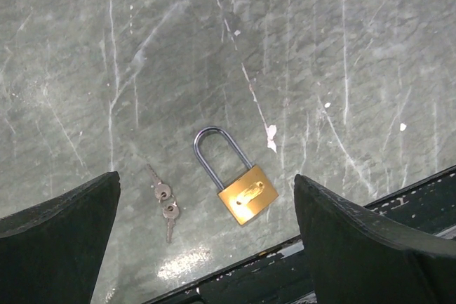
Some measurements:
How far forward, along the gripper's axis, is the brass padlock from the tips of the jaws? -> About 9.0cm.
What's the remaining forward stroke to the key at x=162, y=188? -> I'd say 9.6cm.
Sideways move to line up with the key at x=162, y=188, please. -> Estimate: 5.7cm to the left.
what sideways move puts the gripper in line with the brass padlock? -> Best guess: 3.9cm to the right.
